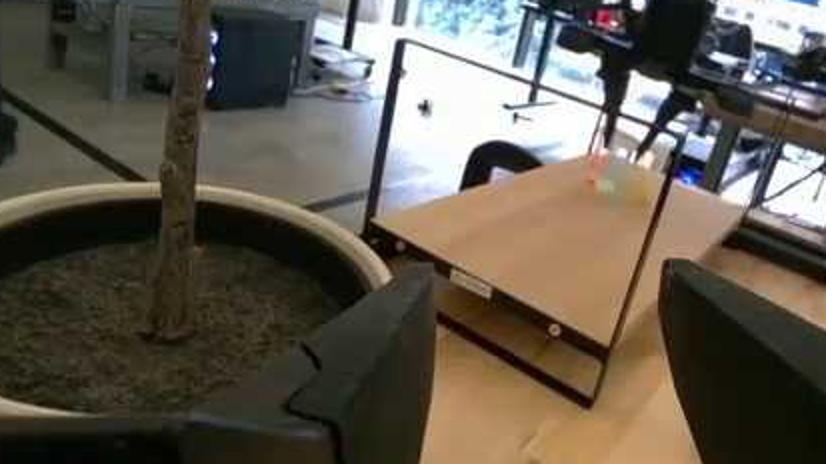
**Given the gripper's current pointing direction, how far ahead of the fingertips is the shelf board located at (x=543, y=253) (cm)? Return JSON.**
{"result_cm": 34.9}

